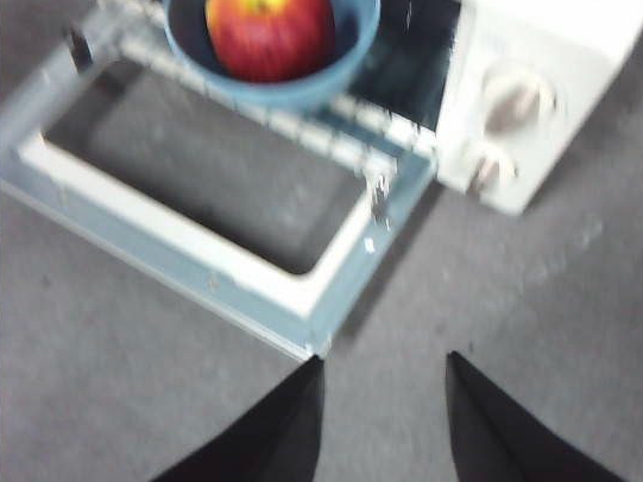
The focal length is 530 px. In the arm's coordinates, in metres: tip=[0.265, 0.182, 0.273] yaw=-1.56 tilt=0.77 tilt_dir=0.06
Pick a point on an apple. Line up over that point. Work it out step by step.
Apple: pixel (268, 20)
Spot straight below the gripper: (398, 435)
Gap right in the image ≈ -0.070 m
Gap up in the image ≈ 0.207 m
Image right, in the arm's axes = (cos(yaw), sin(yaw)) = (cos(-1.56), sin(-1.56)) = (0.011, -1.000)
Image up, in the arm's axes = (-sin(yaw), cos(yaw)) = (1.000, 0.011)
Move = gap right × image right + gap up × image up = -0.070 × (0.011, -1.000) + 0.207 × (1.000, 0.011) = (0.206, 0.072) m
Goal = tip + move = (0.265, 0.182) + (0.206, 0.072) = (0.471, 0.254) m
Length of the move = √(0.206² + 0.072²) = 0.218 m
Lined up already (within 0.02 m)? 0.218 ≥ 0.02, so no
